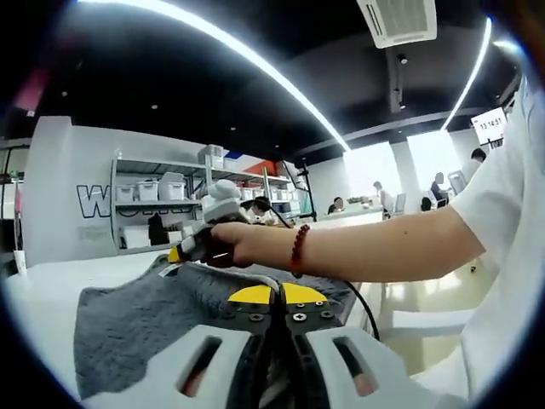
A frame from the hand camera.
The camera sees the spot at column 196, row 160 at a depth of 3.2m.
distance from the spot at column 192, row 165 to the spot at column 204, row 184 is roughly 0.7m
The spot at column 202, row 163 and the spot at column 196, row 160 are 0.5m apart.
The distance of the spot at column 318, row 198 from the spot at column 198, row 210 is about 4.3m.
